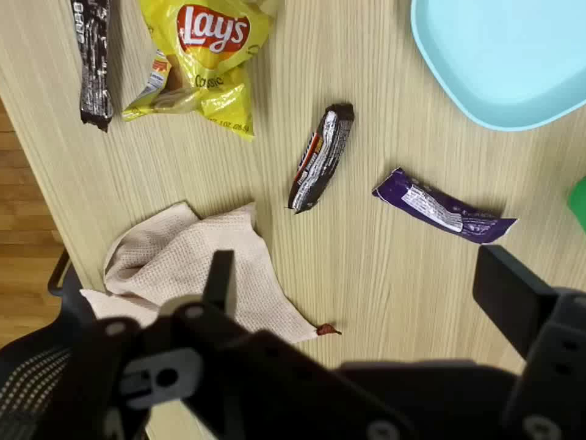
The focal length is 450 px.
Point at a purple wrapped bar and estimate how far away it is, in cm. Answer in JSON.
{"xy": [442, 208], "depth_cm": 46.4}
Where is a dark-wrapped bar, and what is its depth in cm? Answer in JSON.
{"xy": [320, 159], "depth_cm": 44.5}
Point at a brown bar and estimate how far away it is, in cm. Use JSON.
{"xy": [94, 62], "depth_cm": 41.6}
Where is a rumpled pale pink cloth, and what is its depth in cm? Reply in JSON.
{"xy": [182, 244], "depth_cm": 52.2}
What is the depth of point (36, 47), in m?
0.444
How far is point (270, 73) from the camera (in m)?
0.433
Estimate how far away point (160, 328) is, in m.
0.116
